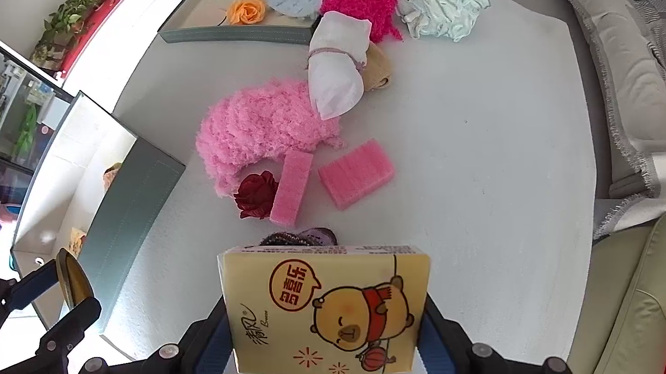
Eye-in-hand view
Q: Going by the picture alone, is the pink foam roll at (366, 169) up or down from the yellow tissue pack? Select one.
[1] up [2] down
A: [1] up
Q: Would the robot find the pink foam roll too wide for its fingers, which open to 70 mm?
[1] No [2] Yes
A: [1] No
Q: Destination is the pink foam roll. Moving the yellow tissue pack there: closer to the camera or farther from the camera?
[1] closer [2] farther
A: [2] farther
